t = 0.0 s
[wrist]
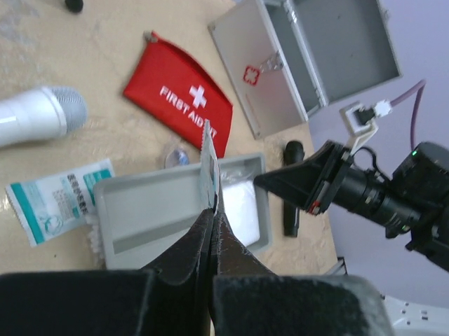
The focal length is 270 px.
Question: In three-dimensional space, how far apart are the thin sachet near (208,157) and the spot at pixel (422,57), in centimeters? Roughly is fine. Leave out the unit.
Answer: 80

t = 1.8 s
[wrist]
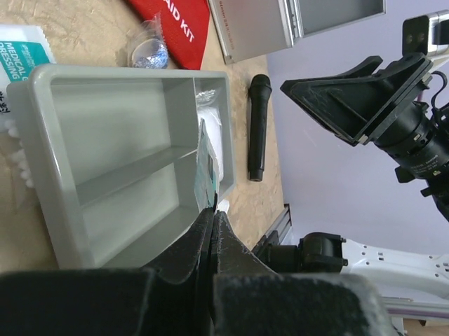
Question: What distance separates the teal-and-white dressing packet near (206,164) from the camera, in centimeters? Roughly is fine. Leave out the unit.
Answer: 14

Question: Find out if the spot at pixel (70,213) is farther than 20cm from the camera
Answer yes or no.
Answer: No.

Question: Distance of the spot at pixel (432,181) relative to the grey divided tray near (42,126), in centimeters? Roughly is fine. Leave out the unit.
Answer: 39

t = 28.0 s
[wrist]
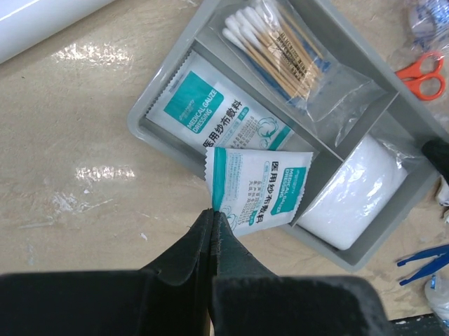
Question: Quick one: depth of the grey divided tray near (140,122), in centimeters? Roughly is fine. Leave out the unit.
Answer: 18

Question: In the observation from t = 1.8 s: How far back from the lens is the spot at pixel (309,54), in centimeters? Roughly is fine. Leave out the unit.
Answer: 77

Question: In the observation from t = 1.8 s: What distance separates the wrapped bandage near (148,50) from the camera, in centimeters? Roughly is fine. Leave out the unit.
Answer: 25

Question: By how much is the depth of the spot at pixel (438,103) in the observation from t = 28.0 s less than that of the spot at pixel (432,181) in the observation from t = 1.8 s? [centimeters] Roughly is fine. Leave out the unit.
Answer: 7

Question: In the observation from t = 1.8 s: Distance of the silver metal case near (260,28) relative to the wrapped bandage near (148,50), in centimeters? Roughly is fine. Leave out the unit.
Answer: 25

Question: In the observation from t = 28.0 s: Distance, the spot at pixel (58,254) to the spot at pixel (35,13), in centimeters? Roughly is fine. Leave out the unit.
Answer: 17

